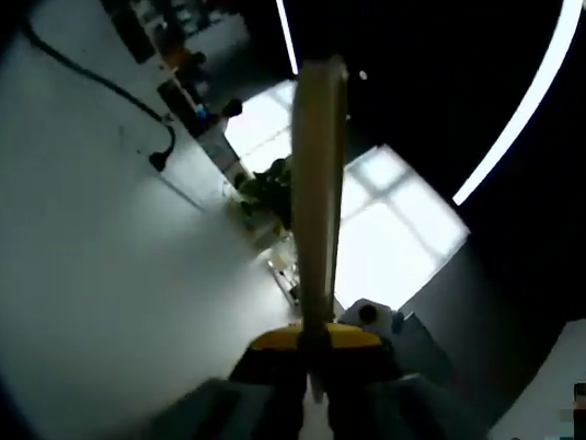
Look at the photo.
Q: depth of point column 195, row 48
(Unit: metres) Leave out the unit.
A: 3.40
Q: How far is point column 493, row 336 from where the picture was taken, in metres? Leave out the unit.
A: 1.74
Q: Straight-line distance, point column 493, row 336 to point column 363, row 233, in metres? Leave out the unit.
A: 2.29
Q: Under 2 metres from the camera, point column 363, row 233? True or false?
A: false
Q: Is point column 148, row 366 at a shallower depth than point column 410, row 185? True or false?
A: true
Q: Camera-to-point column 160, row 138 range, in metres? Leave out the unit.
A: 0.45
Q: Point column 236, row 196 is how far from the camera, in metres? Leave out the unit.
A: 1.18
